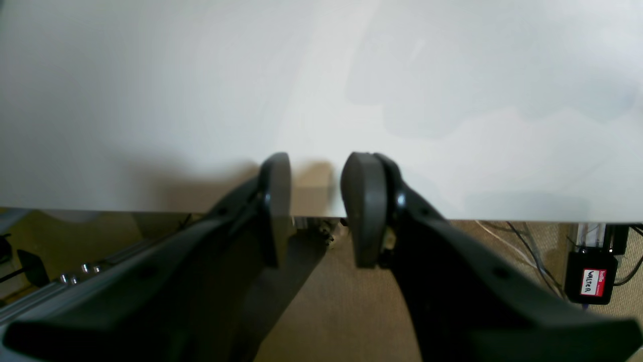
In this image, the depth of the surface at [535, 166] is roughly 5.0 inches.
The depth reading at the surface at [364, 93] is 5.9 inches.
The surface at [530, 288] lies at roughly 2.1 inches from the camera.
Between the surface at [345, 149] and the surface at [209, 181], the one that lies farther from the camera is the surface at [209, 181].
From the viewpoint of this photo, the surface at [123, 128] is 9.0 inches away.
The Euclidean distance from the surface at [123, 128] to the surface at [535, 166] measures 11.4 inches.
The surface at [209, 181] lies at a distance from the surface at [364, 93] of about 5.3 inches.
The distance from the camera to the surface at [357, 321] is 42.9 inches.
